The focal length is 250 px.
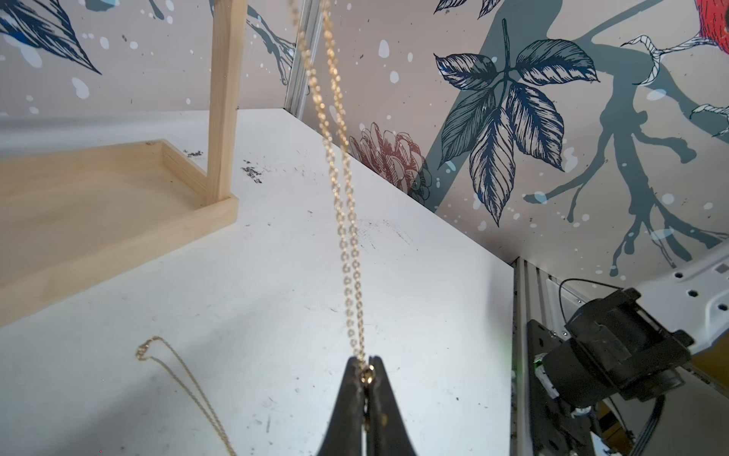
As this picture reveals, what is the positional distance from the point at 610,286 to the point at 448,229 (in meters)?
0.346

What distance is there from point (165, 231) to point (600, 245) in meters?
0.735

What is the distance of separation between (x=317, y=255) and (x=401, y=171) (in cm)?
40.1

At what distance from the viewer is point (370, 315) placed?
0.323 metres

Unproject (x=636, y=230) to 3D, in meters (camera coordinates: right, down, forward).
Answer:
(0.519, 0.014, 0.483)

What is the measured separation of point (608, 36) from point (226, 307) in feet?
2.143

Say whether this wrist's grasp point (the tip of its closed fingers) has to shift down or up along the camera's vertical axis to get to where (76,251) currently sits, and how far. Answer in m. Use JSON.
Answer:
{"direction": "up", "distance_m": 0.025}

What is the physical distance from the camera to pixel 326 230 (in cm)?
41.1

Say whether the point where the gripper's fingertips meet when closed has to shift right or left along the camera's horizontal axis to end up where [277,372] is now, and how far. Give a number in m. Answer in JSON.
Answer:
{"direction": "left", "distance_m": 0.079}

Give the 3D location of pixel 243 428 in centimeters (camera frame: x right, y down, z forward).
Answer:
(-9.3, 15.0, 19.9)

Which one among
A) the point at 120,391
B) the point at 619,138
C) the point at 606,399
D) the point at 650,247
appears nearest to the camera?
the point at 120,391

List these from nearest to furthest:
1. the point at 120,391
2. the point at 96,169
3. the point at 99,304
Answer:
the point at 120,391
the point at 99,304
the point at 96,169

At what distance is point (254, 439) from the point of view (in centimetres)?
19.7

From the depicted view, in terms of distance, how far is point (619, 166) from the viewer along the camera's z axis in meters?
0.458

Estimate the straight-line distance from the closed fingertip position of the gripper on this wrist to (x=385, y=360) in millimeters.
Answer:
213

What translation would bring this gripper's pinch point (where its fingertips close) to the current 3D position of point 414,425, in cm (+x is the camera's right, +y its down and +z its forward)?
(5.0, 13.4, 15.3)

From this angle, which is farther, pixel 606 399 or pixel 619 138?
pixel 619 138

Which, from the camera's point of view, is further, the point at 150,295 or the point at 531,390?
the point at 531,390

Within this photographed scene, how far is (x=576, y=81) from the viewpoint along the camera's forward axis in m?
0.442

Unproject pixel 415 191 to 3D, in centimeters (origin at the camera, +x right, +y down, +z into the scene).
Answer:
(14.2, -7.9, 68.6)

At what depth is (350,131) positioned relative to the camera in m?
0.720

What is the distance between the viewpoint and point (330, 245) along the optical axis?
1.276 ft

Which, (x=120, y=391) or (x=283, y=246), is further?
(x=283, y=246)

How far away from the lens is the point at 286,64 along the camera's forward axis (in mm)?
697

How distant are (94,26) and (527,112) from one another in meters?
0.731

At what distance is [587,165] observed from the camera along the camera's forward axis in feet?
1.571

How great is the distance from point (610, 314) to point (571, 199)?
12.34 inches
